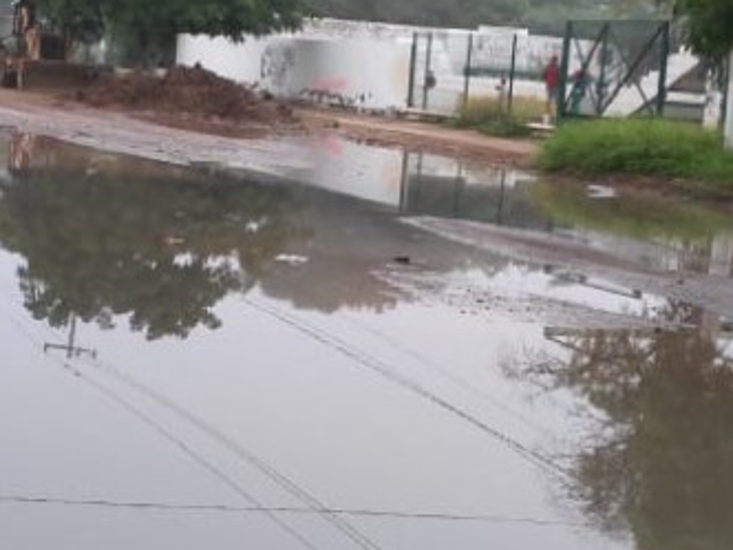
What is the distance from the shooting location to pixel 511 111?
4265cm

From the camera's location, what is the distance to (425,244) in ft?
62.2

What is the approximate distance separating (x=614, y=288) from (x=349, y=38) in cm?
3743

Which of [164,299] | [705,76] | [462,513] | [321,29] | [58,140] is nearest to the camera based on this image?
[462,513]

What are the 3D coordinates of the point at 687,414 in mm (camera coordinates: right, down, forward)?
(2045, 889, 10854)

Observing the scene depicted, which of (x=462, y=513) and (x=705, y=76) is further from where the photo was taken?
(x=705, y=76)

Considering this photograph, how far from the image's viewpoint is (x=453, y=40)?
158ft

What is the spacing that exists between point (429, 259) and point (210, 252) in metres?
2.28

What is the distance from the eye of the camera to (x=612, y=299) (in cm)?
1564

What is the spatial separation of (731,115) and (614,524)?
21.2 metres

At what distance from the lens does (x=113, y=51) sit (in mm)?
57337

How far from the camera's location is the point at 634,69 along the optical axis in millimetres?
37519

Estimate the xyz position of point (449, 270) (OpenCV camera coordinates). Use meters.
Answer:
(0.82, -0.04, 16.91)

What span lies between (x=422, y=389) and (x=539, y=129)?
3005 cm

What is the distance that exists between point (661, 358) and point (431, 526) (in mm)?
5076

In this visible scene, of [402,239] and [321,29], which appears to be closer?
[402,239]

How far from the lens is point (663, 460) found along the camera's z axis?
9616 mm

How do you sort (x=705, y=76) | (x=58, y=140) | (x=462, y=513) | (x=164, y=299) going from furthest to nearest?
(x=705, y=76), (x=58, y=140), (x=164, y=299), (x=462, y=513)

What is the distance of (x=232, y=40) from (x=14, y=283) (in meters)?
34.5

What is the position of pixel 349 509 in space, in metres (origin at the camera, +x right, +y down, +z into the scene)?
(-0.08, 1.15, 8.29)

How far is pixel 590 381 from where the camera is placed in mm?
11795

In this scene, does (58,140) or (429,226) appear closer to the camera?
(429,226)

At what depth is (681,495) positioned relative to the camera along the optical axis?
890 centimetres
